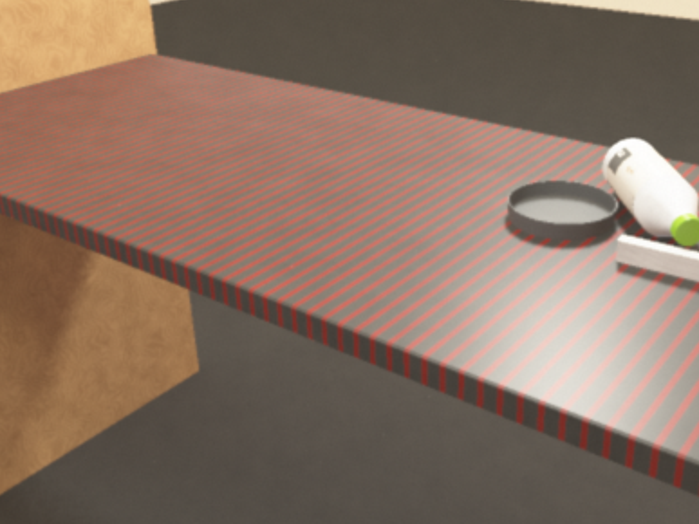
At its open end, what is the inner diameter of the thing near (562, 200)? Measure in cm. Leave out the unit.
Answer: 11.7
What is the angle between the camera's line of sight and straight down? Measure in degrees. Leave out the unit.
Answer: 63
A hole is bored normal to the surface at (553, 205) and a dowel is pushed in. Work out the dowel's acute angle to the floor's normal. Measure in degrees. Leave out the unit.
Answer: 0
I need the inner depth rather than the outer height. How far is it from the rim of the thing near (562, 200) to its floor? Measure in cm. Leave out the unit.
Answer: 1.7
